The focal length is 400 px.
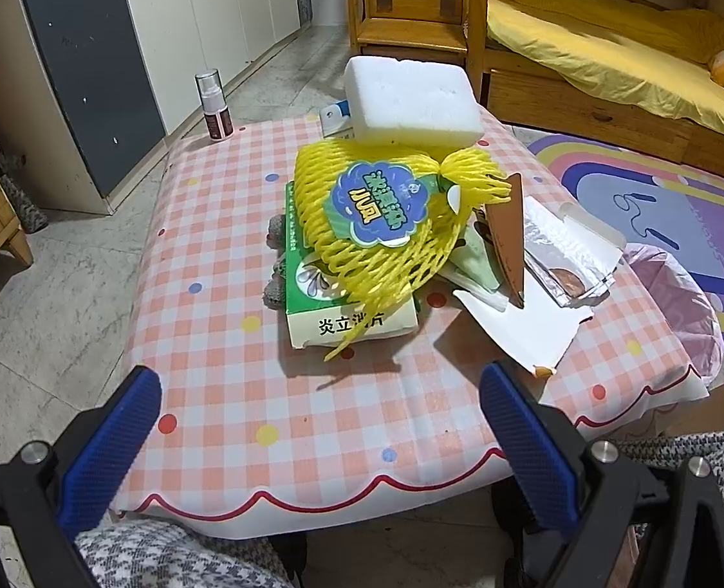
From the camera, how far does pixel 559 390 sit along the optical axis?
0.806ft

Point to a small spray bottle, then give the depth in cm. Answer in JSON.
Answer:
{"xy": [213, 105], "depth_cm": 43.1}

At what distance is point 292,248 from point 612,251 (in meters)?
0.28

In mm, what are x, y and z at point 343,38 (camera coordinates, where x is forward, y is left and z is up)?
(2063, 75, 1557)

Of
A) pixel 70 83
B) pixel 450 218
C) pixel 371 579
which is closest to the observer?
pixel 450 218

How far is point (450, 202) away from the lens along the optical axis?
242 millimetres

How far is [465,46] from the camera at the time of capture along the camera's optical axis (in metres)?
1.18

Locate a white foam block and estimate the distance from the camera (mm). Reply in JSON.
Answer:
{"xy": [411, 101], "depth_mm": 261}

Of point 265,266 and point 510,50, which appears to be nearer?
point 265,266

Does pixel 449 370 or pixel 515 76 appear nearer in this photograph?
pixel 449 370

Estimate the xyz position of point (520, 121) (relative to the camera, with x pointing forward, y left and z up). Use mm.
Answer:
(1300, -608, 624)

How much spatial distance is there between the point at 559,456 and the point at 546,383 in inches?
7.82

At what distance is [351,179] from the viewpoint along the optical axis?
0.25 meters

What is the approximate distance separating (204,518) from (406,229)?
0.711 feet

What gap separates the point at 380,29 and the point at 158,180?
1.00m

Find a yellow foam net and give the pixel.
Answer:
[372,226]

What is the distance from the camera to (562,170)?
1129 millimetres

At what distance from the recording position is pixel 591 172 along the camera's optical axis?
1.13m

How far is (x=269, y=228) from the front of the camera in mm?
352

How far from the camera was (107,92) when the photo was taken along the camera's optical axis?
86.2 centimetres

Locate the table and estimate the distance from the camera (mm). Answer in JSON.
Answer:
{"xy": [321, 445], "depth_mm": 228}
